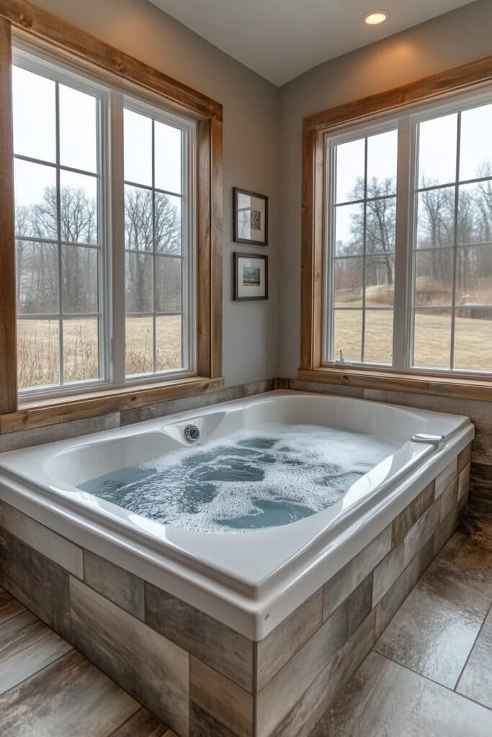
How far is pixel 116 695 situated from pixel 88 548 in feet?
1.40

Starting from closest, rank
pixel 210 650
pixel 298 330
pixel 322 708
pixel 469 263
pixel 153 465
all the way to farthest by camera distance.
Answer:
pixel 210 650 → pixel 322 708 → pixel 153 465 → pixel 469 263 → pixel 298 330

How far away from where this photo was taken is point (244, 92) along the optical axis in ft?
10.1

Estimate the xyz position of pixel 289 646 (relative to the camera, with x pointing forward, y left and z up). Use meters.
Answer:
(1.11, -0.10, -0.66)

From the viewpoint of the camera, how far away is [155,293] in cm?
274

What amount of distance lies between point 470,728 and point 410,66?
3090 mm

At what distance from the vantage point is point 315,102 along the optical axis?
316 cm

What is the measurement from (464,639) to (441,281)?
6.29 feet

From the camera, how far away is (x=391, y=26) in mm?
2674

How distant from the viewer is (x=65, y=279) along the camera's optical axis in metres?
2.29

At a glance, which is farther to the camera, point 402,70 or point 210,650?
point 402,70

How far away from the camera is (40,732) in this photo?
1237 millimetres

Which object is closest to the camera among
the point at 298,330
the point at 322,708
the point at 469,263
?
the point at 322,708

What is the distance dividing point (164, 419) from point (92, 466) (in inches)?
22.1

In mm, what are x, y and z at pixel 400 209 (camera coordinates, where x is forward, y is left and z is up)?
(2898, -948, 972)

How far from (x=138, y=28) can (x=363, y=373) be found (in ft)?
7.50

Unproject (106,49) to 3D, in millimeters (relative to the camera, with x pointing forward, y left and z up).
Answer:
(2238, 660, 1510)

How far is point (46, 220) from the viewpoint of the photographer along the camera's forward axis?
219cm

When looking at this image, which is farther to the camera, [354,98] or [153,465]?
[354,98]

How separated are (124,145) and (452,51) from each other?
1842 millimetres

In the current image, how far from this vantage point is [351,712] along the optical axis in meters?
1.32

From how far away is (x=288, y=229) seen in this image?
133 inches

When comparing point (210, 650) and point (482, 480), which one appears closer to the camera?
point (210, 650)
